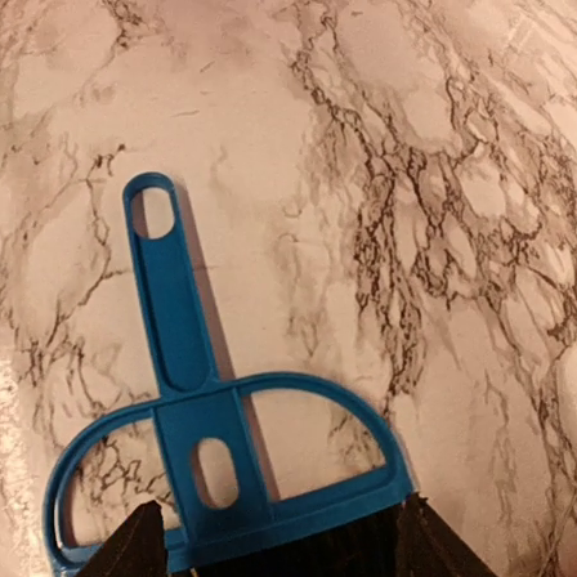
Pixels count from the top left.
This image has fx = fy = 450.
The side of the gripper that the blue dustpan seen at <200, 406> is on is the left.
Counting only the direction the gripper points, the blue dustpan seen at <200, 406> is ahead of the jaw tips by 0.039 meters.
